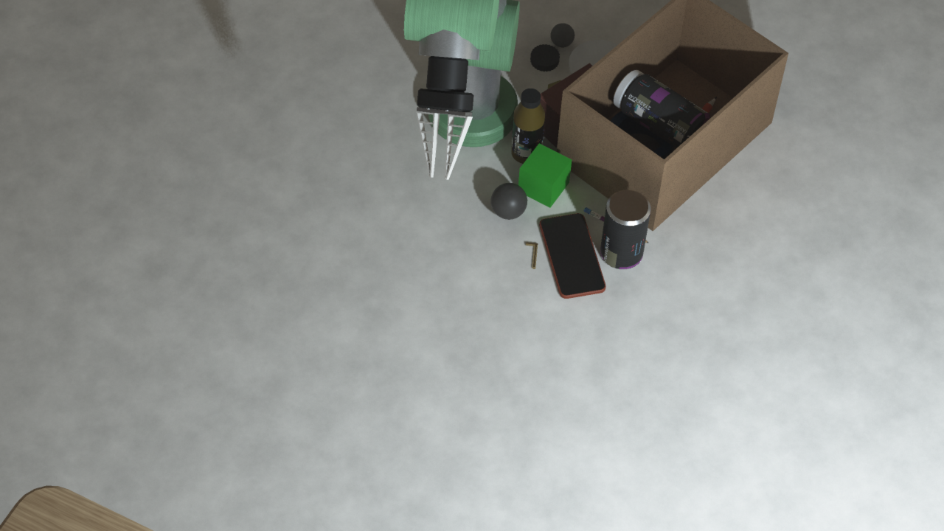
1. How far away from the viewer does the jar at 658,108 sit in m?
The depth is 3.0m.
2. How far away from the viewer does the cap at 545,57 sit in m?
The depth is 3.2m.
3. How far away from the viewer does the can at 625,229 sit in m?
The depth is 2.9m.
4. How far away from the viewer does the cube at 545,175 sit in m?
The depth is 3.0m.
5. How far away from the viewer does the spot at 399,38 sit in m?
The depth is 3.3m.
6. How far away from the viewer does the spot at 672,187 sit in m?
The depth is 3.0m.
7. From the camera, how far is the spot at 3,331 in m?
2.9m, roughly.
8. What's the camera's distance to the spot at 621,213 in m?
Close to 2.9m.
